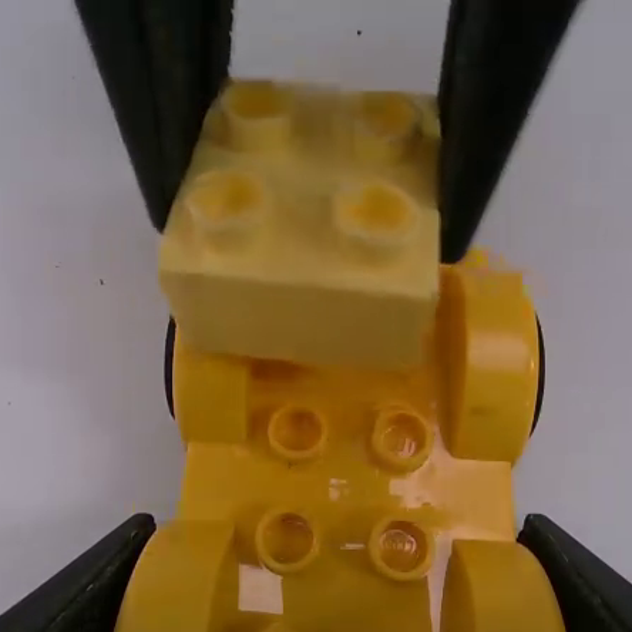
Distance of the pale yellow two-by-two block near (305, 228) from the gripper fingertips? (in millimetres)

That's about 56 millimetres.

